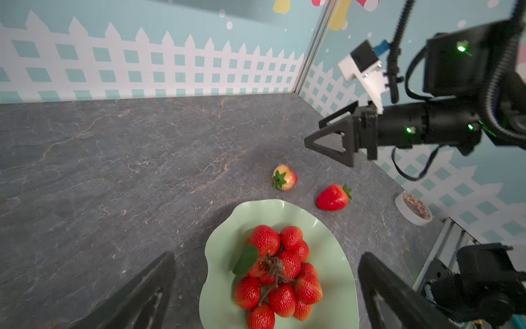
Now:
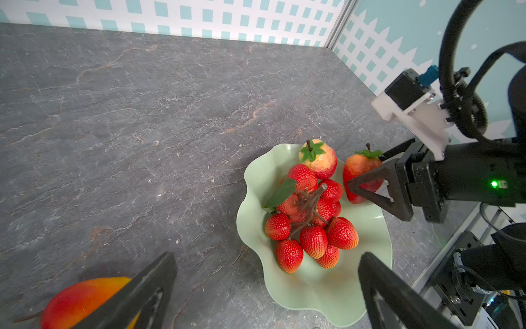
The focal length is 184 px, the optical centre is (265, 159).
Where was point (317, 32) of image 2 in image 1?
[283, 80]
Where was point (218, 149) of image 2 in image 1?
[188, 209]
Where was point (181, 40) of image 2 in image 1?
[154, 102]
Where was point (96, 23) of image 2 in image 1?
[69, 95]
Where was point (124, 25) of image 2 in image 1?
[98, 93]
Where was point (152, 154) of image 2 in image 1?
[118, 225]
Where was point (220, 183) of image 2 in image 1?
[190, 247]
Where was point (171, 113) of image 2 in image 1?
[140, 178]
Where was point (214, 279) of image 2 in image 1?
out of view
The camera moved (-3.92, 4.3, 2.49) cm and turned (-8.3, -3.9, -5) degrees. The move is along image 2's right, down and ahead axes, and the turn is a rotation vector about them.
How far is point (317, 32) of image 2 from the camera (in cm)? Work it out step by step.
Same point in image 1: (283, 80)
Lens distortion: small, but non-square pixels can throw off triangulation
Depth ~ 76.7 cm
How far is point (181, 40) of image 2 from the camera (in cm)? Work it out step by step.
Same point in image 1: (154, 102)
Lens distortion: small, but non-square pixels can throw off triangulation
Depth ~ 49.5 cm
